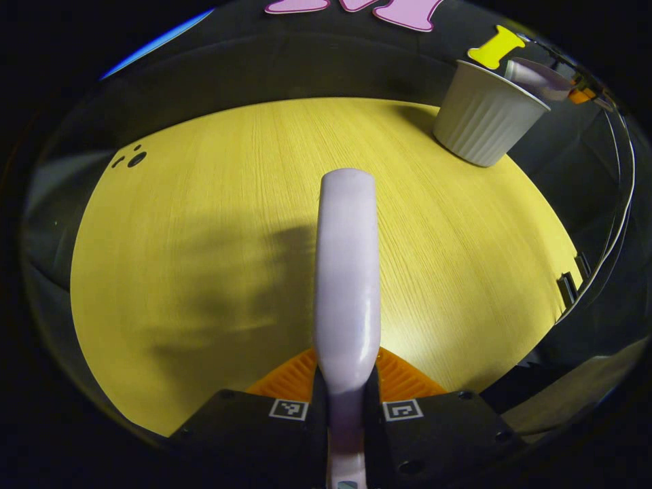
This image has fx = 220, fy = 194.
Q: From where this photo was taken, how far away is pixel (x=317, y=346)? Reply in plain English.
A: Pixel (x=317, y=346) has a depth from the camera of 10.0 cm.
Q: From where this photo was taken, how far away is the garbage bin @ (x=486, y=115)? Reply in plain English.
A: The garbage bin @ (x=486, y=115) has a depth from the camera of 20.9 cm.
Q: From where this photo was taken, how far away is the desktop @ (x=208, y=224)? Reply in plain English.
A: The desktop @ (x=208, y=224) has a depth from the camera of 22.6 cm.
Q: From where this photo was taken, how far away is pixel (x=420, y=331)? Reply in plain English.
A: Pixel (x=420, y=331) has a depth from the camera of 18.4 cm.
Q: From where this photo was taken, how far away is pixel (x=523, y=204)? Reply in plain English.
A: Pixel (x=523, y=204) has a depth from the camera of 28.4 cm.
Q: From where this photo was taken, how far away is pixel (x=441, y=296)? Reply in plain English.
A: Pixel (x=441, y=296) has a depth from the camera of 20.2 cm.
